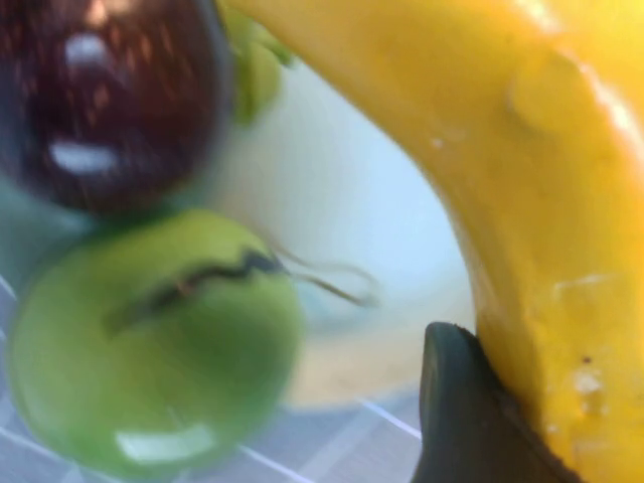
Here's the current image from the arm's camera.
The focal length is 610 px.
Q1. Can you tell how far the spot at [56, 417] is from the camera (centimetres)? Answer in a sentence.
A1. The spot at [56, 417] is at a depth of 15.3 centimetres.

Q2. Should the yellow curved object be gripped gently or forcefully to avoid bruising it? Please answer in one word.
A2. Gently

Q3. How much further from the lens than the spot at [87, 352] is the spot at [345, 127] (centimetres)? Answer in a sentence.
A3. The difference in camera distance, the spot at [345, 127] minus the spot at [87, 352], is 4.5 centimetres.

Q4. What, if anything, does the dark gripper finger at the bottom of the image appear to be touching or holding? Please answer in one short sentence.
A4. The gripper appears to be touching the yellow banana-like object.

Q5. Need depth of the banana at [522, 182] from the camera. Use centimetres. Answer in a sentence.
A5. The camera is separated from the banana at [522, 182] by 7.0 centimetres.

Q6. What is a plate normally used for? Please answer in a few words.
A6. Holding or serving food

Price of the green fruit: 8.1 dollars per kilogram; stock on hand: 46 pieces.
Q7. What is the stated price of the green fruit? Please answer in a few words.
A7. 8.1 dollars per kilogram

